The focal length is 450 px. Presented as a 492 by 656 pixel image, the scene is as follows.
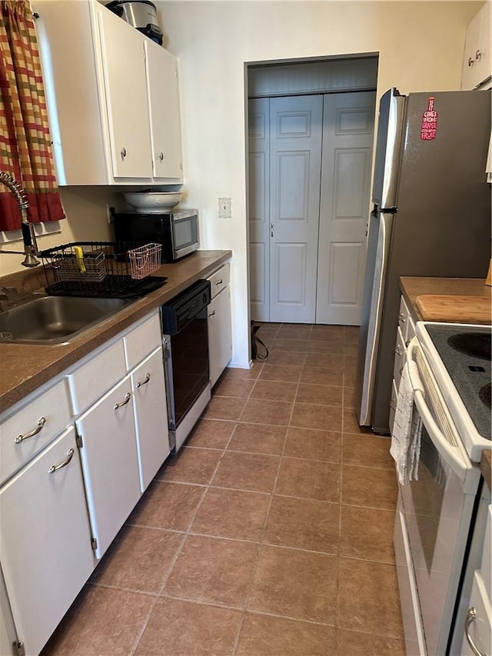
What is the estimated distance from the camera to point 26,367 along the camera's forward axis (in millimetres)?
1195

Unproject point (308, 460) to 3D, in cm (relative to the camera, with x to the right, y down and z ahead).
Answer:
(33, 69, 232)

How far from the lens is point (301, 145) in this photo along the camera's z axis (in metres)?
4.05

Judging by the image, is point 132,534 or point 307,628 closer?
point 307,628

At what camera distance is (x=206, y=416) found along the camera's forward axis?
2771mm

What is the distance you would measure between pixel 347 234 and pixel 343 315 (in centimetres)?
78

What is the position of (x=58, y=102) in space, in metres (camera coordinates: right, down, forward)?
(-0.90, -1.08, 2.14)

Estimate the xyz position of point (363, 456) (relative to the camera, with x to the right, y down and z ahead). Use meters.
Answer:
(0.62, 0.68, 2.35)

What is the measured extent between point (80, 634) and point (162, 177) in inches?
91.5

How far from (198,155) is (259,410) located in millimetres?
1758

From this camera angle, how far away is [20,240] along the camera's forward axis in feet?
6.76

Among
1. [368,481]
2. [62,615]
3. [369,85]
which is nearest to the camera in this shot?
[62,615]

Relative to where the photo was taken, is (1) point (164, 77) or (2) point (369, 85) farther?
(2) point (369, 85)

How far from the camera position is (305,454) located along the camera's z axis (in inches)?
93.4

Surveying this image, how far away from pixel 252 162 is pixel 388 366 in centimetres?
261

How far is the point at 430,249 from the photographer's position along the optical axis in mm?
2180

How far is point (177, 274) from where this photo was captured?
7.80ft

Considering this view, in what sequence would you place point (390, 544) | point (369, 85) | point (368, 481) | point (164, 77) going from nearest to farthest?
point (390, 544) → point (368, 481) → point (164, 77) → point (369, 85)

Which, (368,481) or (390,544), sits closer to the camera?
(390,544)

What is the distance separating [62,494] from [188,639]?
621 mm

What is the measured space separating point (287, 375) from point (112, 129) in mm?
1994

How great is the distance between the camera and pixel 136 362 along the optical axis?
180cm

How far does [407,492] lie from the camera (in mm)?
1389
